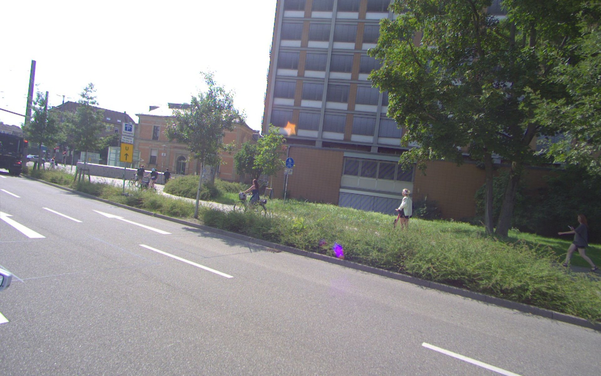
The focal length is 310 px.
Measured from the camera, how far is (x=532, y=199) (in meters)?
21.1

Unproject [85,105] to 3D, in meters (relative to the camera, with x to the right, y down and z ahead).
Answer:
(-12.99, -5.26, 18.54)

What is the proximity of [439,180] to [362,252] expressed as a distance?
19.1 m

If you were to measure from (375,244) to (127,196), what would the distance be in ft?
42.5

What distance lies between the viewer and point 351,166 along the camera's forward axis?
2588 cm

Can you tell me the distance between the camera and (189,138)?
11.6m

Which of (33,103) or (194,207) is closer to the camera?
(194,207)

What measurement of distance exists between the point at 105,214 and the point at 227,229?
14.6 feet

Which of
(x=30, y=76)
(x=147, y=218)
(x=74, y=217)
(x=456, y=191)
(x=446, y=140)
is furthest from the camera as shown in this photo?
(x=30, y=76)

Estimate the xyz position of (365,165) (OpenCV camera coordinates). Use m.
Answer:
(5.78, -2.71, 28.21)

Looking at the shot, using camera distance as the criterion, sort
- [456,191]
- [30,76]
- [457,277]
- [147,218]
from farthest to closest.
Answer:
[30,76], [456,191], [147,218], [457,277]

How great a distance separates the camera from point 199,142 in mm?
11305

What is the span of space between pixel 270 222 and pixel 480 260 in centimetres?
548

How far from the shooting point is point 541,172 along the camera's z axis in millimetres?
22513

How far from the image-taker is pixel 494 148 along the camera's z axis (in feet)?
39.0

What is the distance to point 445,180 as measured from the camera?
23956 millimetres

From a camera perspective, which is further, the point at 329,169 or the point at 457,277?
the point at 329,169

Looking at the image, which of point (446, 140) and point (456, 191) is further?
point (456, 191)

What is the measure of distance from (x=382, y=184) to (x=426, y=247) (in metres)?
18.7

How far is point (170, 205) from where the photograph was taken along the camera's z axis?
12186mm

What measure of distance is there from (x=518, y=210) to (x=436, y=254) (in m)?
17.6

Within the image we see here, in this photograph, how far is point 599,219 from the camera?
18.7m

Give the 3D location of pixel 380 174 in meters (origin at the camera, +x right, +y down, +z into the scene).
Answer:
(7.10, -1.93, 28.04)
